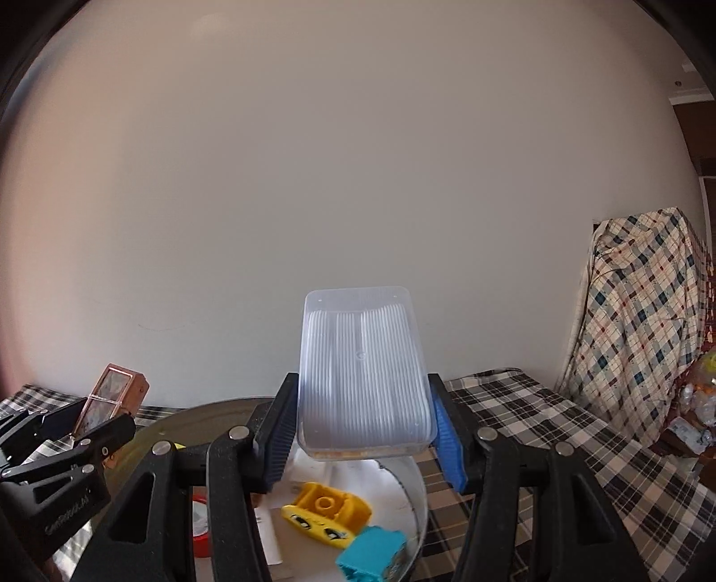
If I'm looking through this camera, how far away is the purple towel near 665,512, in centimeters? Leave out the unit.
not in this picture
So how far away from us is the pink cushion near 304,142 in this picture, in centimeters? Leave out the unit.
can't see any pink cushion
